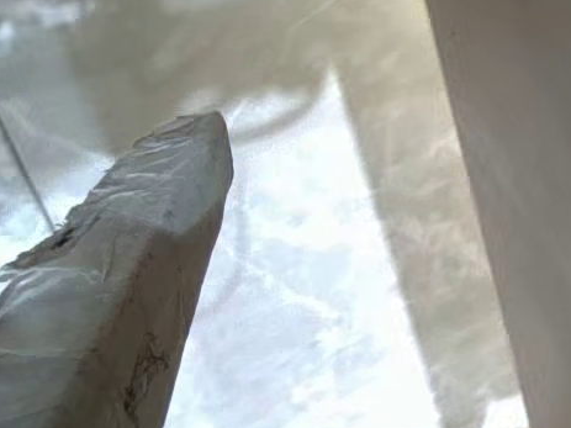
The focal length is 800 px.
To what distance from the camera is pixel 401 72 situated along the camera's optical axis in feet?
1.978

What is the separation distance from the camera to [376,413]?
717 mm

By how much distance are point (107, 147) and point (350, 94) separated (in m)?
0.181

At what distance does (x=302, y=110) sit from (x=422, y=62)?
0.325 feet

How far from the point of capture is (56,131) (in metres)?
0.614

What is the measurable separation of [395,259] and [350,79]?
0.516ft

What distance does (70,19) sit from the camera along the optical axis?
23.01 inches

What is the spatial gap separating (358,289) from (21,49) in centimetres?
30.6

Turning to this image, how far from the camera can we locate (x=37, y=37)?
0.589 meters

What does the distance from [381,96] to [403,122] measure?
0.028 metres

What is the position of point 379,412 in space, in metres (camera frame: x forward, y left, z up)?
(0.716, -0.086, -0.178)

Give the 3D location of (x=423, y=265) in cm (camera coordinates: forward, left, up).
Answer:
(66.4, -11.7, -4.4)

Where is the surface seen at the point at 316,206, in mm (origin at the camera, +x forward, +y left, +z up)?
(641, -27, 6)

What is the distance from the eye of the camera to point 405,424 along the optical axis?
72.3cm

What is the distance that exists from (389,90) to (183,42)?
0.502 ft

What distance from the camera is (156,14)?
1.910ft

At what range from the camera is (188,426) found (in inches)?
28.18

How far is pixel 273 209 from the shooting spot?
2.103 ft
